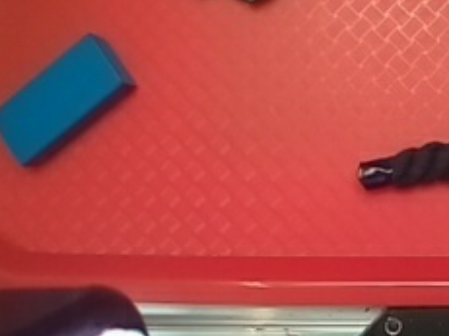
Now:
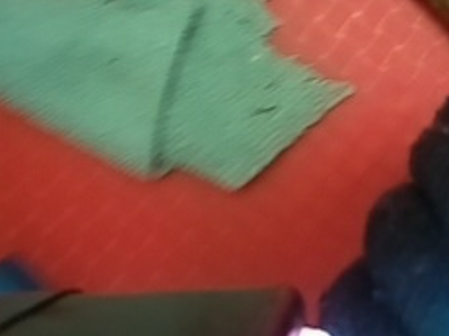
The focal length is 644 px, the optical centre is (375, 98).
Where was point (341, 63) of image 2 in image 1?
out of view
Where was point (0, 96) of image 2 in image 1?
out of view
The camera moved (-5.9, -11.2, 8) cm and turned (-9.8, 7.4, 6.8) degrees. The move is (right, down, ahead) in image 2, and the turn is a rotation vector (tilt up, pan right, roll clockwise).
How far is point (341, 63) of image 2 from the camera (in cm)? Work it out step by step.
In image 1: out of view, so can't triangulate
Depth by eye: about 20.1 cm
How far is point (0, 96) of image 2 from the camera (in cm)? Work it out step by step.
In image 1: out of view, so can't triangulate
Depth by eye: about 18.8 cm
